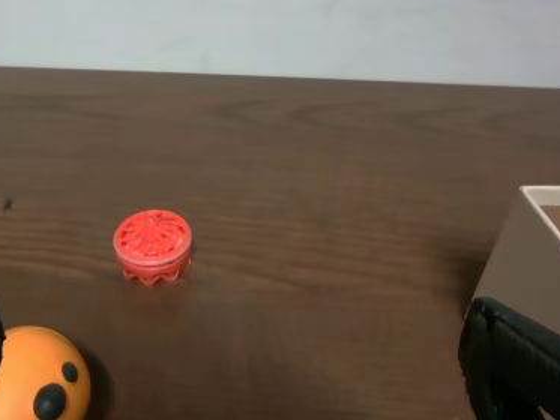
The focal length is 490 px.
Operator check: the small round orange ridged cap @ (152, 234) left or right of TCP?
Confirmed: left.

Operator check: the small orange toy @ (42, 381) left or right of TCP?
Confirmed: left.

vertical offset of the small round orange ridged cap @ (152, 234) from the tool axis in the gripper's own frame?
The gripper should go 12.2 cm down.

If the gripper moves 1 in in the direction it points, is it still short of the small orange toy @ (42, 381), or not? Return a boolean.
true

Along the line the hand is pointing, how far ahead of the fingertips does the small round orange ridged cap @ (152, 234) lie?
Roughly 19.7 cm ahead of the tips.

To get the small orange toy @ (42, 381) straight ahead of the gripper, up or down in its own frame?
It's down.

